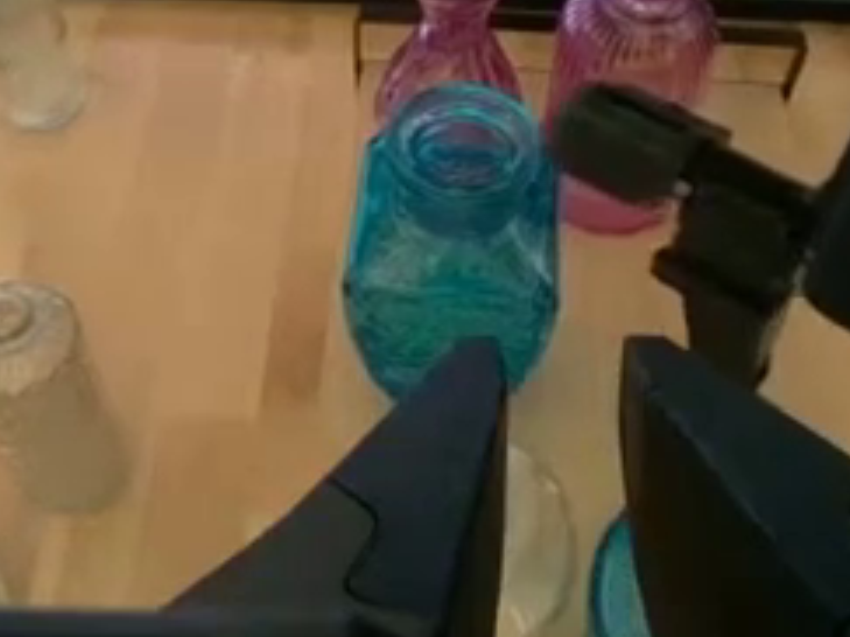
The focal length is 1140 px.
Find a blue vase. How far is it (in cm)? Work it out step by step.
Pixel: (452, 239)
Edges: (351, 239), (557, 239)
Apparent size = 557 - 351 = 206 px
Real size: about 6.3 cm
Distance = focal length * real size / apparent size = 1140 * 6.3 / 206 = 34.9 cm
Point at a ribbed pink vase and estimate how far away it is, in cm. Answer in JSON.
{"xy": [638, 33], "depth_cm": 41.5}
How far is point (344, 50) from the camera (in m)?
0.743
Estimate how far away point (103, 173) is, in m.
0.669
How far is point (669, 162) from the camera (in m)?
0.248
